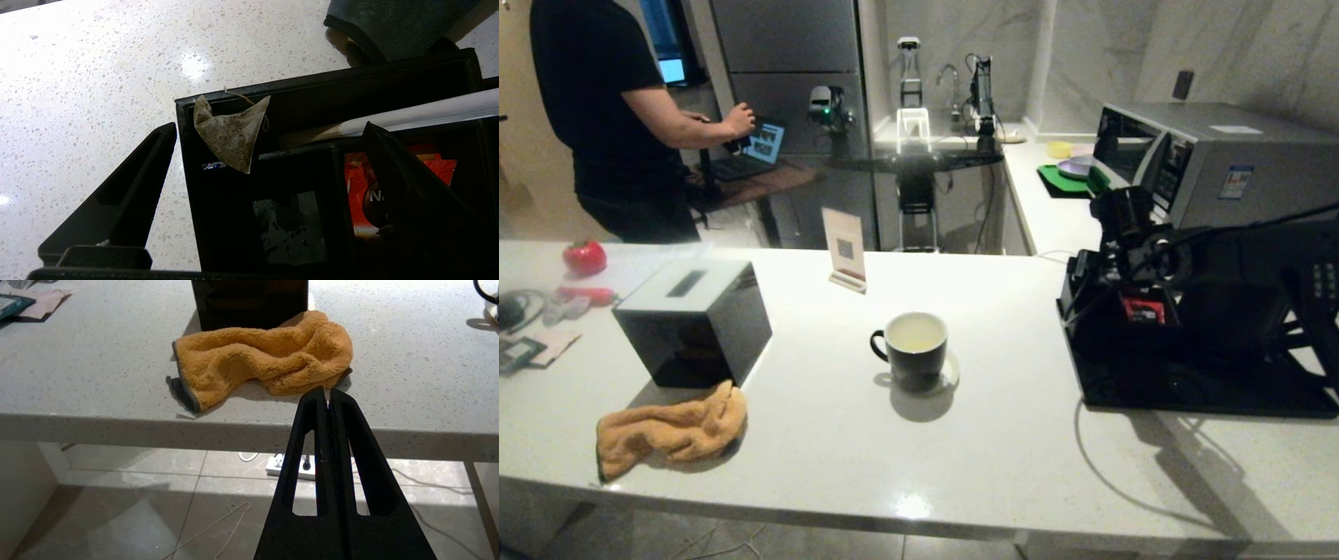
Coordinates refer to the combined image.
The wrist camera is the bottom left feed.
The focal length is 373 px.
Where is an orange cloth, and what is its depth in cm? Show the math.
Position in the image: (263, 359)
Edge pixels: (179, 375), (351, 344)
Apparent size = √((351 − 179)² + (375 − 344)²) = 175 px
Physical size ≈ 17.0 cm
Distance from the camera = focal length × physical size / apparent size = 373 × 17.0 / 175 = 36.2 cm
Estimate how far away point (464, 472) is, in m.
1.497
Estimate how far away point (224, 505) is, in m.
1.420
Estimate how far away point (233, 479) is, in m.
1.513
